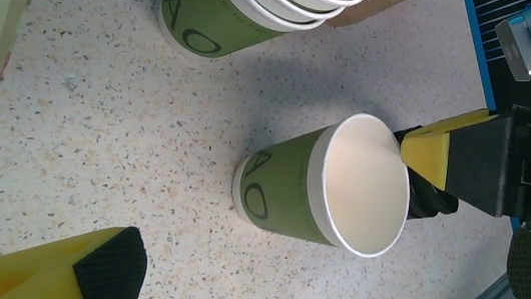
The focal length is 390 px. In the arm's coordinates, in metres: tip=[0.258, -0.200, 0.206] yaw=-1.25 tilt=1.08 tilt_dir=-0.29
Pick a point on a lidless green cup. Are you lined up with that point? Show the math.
Lidless green cup: at (302, 186)
Going straight down, the gripper lands at: (79, 241)
Error right in the image ≈ 0.083 m
Error up in the image ≈ 0.031 m
Image right, in the arm's axes = (cos(yaw), sin(yaw)) = (cos(-1.25), sin(-1.25)) = (0.315, -0.949)
Image up, in the arm's axes = (-sin(yaw), cos(yaw)) = (0.949, 0.315)
Move = error right × image right + error up × image up = 0.083 × (0.315, -0.949) + 0.031 × (0.949, 0.315) = (0.056, -0.069) m
New position = tip + move = (0.258, -0.200) + (0.056, -0.069) = (0.314, -0.269) m
Distance to move = √(0.056² + (-0.069)²) = 0.089 m
Lined up (within 0.02 m)? 0.089 ≥ 0.02, so no
